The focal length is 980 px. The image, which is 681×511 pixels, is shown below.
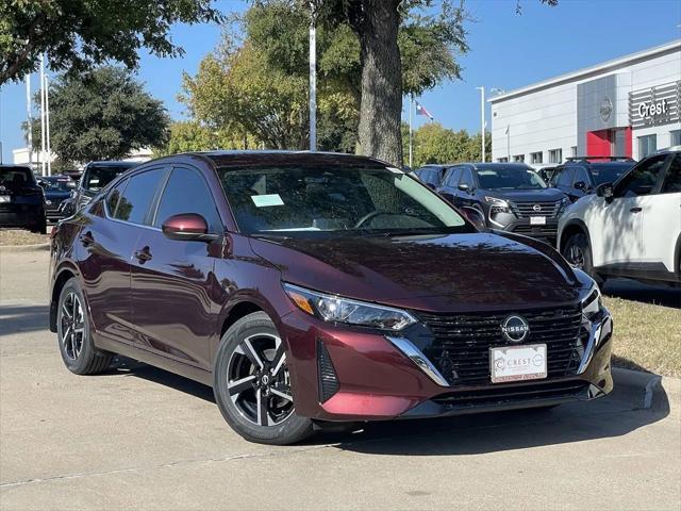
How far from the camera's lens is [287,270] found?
5270 millimetres

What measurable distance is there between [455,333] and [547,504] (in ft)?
3.07

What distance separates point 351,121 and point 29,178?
35466 mm

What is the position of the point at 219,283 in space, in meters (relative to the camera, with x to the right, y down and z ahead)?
(-0.71, 0.16, 5.72)

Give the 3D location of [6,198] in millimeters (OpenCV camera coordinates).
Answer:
(-7649, -1305, 22438)

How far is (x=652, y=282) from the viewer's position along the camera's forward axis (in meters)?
10.7

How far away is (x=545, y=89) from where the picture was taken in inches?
2386

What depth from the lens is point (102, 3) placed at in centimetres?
1934

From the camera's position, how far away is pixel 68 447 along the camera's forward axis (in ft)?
18.4

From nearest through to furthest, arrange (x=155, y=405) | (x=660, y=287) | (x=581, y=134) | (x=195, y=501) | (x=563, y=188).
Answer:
(x=195, y=501), (x=155, y=405), (x=660, y=287), (x=563, y=188), (x=581, y=134)

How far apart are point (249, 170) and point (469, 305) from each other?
202cm

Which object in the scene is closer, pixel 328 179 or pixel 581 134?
pixel 328 179

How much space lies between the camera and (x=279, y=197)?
20.2ft

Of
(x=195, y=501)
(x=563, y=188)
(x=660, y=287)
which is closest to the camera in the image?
(x=195, y=501)

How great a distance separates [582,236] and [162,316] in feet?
23.8

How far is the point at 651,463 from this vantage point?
535cm

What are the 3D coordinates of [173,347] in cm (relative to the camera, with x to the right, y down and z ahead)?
(-106, 58, 621)

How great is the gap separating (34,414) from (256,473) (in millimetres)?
2069

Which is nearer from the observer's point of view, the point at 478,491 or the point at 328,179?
the point at 478,491

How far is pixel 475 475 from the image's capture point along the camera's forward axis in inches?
199

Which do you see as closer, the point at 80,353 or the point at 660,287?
the point at 80,353

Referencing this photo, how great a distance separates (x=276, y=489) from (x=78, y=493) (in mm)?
968

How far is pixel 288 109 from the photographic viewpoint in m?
50.5
